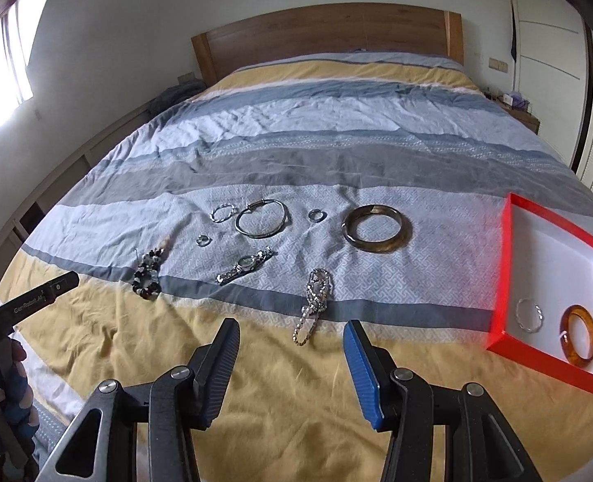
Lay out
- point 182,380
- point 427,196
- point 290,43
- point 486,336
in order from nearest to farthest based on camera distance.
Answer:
point 182,380 → point 486,336 → point 427,196 → point 290,43

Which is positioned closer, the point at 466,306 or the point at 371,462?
the point at 371,462

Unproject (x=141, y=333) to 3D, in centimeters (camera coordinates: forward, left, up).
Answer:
(22.7, 17.0, -9.8)

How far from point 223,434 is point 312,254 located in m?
0.202

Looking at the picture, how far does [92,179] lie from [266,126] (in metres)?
0.645

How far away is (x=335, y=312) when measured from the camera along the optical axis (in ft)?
0.734

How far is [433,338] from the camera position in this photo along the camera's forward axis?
0.607ft

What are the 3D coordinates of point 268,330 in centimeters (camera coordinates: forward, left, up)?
(21.9, 2.6, -8.1)

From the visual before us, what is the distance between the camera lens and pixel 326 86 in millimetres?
910

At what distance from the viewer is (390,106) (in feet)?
2.103

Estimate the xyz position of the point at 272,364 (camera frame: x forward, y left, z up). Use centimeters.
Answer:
(19.5, 2.0, -10.4)

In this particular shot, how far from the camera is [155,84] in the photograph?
1553 mm

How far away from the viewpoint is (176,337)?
0.716 feet

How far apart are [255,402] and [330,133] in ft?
1.714

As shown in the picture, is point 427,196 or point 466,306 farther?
point 427,196

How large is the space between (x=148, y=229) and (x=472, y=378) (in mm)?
463

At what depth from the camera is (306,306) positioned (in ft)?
0.762

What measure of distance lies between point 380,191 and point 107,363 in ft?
1.350

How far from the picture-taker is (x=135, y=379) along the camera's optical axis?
7.43 inches

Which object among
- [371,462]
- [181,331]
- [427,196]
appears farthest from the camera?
[427,196]

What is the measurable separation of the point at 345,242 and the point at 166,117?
48.07 inches

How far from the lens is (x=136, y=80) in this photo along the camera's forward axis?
53.77 inches

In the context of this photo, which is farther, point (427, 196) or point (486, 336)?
point (427, 196)
